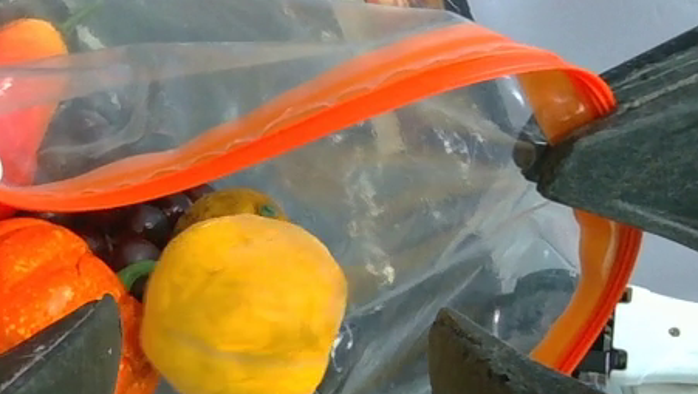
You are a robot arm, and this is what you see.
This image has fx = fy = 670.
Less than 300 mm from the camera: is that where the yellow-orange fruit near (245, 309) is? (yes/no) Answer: Yes.
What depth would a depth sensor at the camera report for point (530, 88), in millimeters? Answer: About 122 mm.
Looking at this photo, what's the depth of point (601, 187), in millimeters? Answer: I'd estimate 121 mm.
